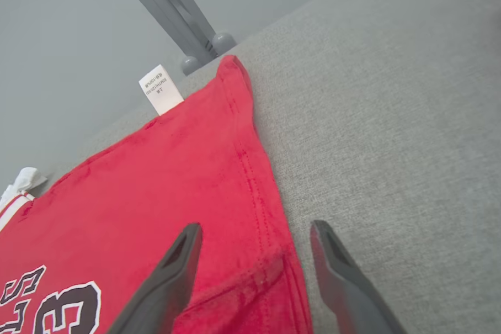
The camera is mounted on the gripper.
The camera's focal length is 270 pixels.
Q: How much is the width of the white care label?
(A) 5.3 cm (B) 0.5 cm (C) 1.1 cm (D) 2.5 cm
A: (D) 2.5 cm
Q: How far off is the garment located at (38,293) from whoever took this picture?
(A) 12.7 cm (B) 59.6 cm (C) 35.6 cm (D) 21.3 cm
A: (D) 21.3 cm
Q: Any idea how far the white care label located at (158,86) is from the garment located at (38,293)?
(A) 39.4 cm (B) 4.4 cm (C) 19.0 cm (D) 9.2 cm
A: (C) 19.0 cm
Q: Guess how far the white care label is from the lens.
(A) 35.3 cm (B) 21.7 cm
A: (B) 21.7 cm
